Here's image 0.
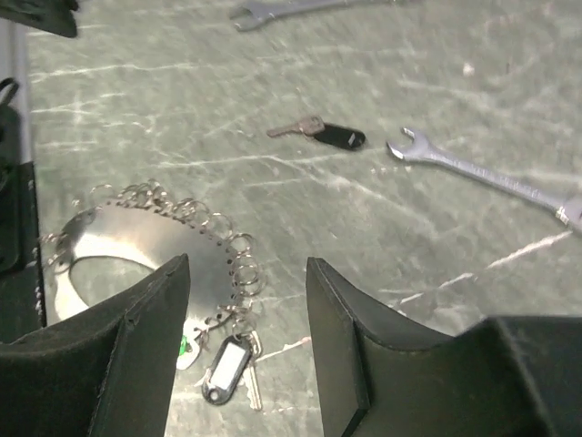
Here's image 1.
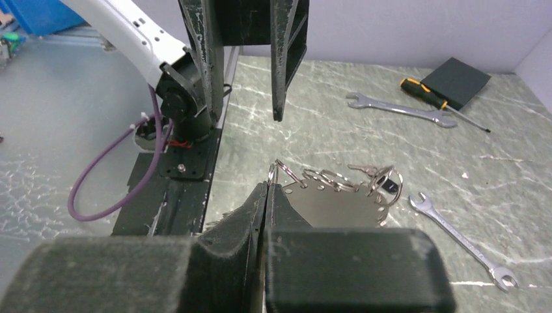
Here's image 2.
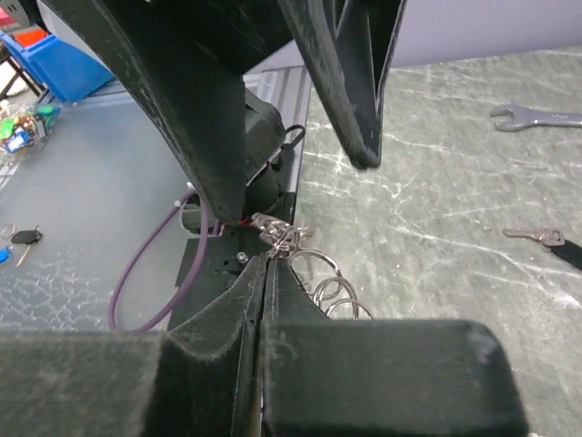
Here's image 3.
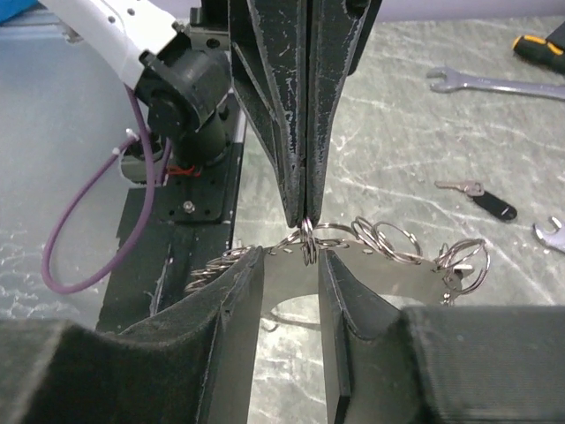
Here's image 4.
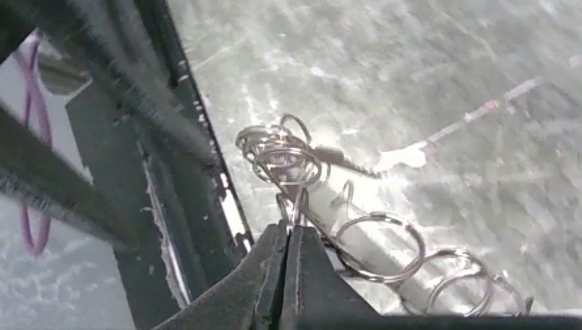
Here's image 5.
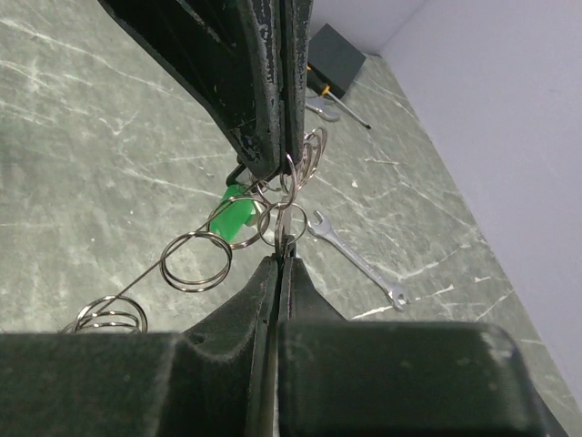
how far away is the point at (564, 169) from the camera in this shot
591 mm.

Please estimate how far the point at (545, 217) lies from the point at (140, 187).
600 mm.

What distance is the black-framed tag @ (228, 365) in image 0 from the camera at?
276 mm.

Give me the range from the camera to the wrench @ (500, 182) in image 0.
333 mm.

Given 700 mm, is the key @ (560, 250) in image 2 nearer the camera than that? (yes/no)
Yes.

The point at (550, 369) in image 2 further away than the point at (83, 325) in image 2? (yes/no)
No.

